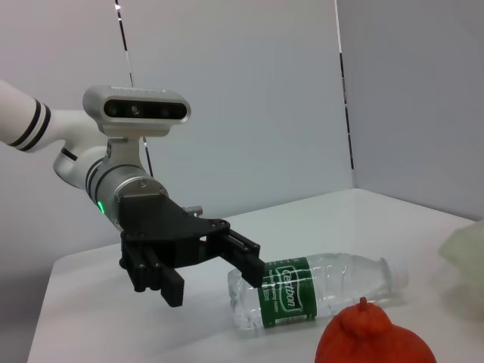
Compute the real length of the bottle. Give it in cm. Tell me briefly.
My estimate is 17.5 centimeters.
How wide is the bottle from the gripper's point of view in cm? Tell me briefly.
Around 6.1 centimeters across.
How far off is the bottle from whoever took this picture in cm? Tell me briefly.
Approximately 44.2 centimeters.
